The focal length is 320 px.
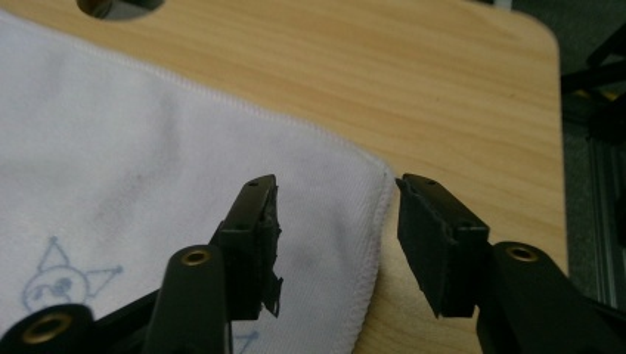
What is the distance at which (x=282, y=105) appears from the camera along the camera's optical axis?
0.159 metres

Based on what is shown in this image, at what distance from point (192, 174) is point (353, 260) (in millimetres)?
77

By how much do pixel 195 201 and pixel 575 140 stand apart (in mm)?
1258

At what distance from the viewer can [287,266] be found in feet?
0.404

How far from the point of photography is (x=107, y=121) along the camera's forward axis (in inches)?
5.85

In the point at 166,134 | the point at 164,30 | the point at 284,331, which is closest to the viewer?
the point at 284,331

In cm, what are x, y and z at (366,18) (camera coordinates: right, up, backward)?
(3.3, 9.5, -19.2)

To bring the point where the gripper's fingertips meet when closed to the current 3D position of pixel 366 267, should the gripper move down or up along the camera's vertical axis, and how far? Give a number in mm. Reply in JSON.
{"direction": "down", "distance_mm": 29}

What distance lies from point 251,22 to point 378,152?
0.108 meters

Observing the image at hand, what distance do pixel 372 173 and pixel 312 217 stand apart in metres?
0.035

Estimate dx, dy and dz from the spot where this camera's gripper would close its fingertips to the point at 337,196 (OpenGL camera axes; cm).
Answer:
(0.2, -0.2, -2.6)

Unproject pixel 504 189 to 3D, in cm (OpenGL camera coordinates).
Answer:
(8.7, -0.6, -14.5)

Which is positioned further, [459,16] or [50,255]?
[459,16]

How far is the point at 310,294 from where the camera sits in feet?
0.391

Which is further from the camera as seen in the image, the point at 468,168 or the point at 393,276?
the point at 468,168

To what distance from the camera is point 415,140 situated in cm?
15.4

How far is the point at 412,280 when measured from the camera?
0.405 ft

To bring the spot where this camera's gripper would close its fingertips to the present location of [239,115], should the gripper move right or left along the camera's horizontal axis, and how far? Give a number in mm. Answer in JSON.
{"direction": "left", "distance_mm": 44}

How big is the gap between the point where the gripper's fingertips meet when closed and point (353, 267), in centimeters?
3.2

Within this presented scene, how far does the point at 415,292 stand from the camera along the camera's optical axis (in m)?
0.122

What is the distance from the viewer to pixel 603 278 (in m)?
0.817

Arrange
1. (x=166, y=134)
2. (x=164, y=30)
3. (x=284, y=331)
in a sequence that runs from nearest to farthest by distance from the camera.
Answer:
(x=284, y=331), (x=166, y=134), (x=164, y=30)

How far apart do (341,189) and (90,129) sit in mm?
118

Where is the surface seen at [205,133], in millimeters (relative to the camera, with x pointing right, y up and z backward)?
(-50, 20, -149)

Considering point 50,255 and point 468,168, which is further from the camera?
point 468,168

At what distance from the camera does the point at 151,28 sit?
179mm
